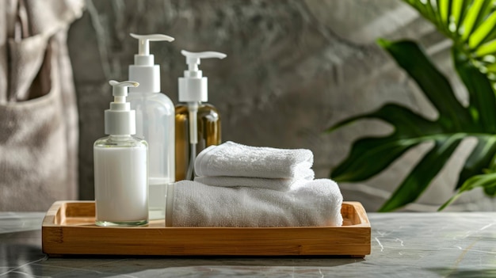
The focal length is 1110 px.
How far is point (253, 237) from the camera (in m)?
1.197
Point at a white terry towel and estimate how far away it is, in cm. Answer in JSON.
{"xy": [255, 206], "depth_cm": 120.5}
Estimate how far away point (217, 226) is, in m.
1.208
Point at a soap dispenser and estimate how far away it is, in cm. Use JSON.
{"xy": [154, 122], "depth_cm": 129.4}
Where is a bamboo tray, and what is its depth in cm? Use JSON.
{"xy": [199, 241], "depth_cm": 120.1}
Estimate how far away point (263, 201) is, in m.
1.211
